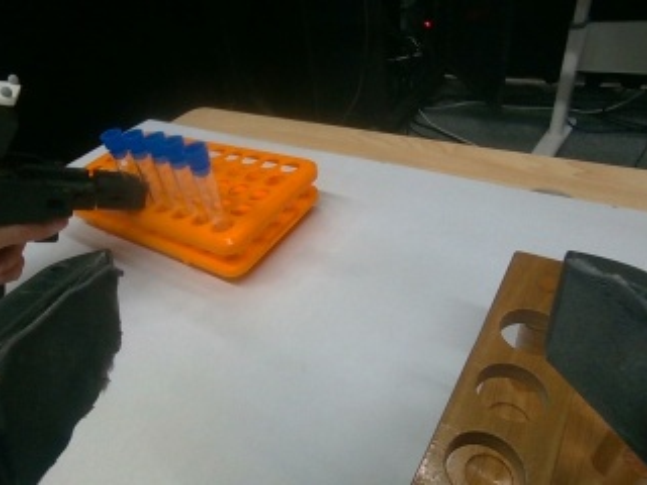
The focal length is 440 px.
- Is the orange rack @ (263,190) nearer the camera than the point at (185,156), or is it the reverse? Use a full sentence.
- Comparing how far the orange rack @ (263,190) and the point at (185,156) are from the camera, the nearer is the point at (185,156).
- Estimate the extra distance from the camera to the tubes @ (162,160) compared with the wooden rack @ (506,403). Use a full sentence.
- In this image, the tubes @ (162,160) is behind the wooden rack @ (506,403) by roughly 144 mm.
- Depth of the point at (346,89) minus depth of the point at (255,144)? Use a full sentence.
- The point at (346,89) is more remote from the camera than the point at (255,144) by 1077 mm.
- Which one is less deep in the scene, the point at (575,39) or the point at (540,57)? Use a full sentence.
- Looking at the point at (575,39) and the point at (540,57), what sits nearer the lens is the point at (575,39).
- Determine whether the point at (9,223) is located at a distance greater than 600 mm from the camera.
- no
